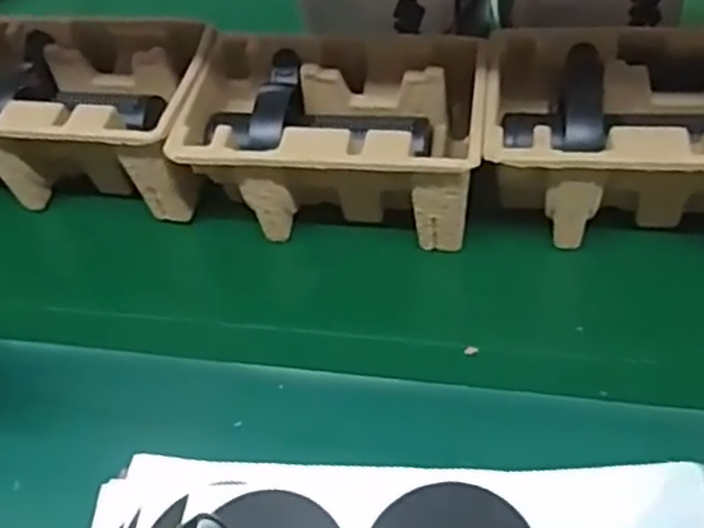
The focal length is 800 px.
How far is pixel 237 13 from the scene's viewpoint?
44.22 inches

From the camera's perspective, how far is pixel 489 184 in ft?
2.116

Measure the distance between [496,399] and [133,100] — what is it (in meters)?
0.371

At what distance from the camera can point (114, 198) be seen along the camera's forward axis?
0.700 m

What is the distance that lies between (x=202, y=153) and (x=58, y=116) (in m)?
0.122

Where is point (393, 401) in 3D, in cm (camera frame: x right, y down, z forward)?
(2.9, 9.6, 55.5)

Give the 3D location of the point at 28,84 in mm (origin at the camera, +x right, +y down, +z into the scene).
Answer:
(-286, -158, 699)

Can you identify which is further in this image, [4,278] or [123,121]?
[4,278]

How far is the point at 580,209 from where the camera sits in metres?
0.586

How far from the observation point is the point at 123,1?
3.394 ft

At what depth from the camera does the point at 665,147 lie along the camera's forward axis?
0.532 meters

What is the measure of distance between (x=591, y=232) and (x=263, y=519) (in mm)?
340

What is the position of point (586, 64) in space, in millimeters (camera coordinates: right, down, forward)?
(174, -149, 595)

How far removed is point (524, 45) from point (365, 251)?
202 mm

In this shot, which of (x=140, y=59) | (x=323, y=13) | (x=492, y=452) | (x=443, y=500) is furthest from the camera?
(x=323, y=13)

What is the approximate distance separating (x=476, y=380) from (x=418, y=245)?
0.126 metres

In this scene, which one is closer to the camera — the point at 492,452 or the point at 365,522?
the point at 365,522

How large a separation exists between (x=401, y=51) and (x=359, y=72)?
37 mm

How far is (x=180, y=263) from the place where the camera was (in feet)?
2.203

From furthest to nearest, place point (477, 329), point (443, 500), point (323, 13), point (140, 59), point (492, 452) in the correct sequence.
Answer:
point (323, 13)
point (140, 59)
point (477, 329)
point (492, 452)
point (443, 500)

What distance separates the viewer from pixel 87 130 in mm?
595

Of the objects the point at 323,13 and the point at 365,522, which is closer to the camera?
the point at 365,522

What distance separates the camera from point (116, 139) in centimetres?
59.2
